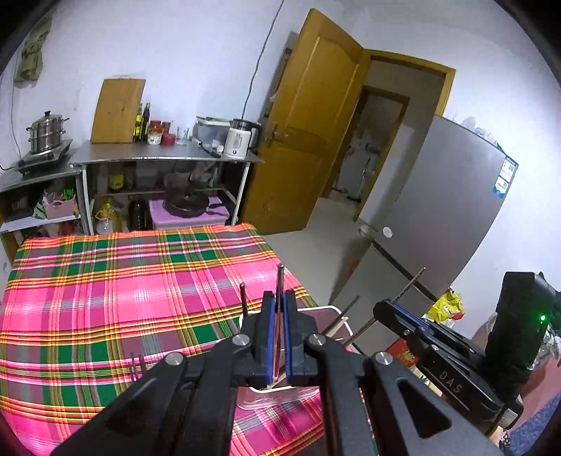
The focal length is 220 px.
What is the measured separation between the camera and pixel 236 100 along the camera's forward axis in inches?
53.74

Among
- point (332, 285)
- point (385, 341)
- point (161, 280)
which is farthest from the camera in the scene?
point (332, 285)

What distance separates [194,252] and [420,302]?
1.032 metres

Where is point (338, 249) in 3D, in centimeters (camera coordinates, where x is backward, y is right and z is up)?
(-219.1, 63.6, -8.4)

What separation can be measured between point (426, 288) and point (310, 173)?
133.9cm

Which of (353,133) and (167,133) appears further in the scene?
(353,133)

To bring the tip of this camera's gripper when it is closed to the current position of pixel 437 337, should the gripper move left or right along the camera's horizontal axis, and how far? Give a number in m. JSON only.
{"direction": "right", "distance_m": 0.152}

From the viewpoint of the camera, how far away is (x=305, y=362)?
71 mm

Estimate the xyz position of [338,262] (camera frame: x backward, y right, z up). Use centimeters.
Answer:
(-196.6, 57.2, -20.4)

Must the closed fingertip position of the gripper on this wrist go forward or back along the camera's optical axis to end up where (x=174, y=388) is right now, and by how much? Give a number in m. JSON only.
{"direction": "back", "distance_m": 0.081}

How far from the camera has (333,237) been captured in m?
2.357

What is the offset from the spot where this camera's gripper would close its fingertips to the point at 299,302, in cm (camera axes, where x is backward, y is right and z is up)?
(-32.8, 4.9, -10.0)

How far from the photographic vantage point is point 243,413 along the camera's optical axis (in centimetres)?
24.5

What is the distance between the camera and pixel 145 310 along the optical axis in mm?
324

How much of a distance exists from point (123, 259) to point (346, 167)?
363.4cm

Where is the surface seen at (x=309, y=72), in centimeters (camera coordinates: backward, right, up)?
(-115.3, 22.2, 116.8)

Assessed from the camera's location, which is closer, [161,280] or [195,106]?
[161,280]

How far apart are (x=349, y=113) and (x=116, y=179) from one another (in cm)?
191.9

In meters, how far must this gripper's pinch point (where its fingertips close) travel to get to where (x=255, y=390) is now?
0.149

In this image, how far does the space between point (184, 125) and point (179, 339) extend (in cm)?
145.2

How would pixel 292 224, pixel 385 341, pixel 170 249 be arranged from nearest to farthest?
pixel 170 249, pixel 385 341, pixel 292 224

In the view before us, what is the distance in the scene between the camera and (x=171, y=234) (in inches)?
20.74

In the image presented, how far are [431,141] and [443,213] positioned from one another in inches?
13.42

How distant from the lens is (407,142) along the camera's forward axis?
214.0cm

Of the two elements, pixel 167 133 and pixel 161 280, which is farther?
pixel 167 133

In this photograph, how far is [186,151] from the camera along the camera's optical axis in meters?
1.124

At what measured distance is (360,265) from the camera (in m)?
1.168
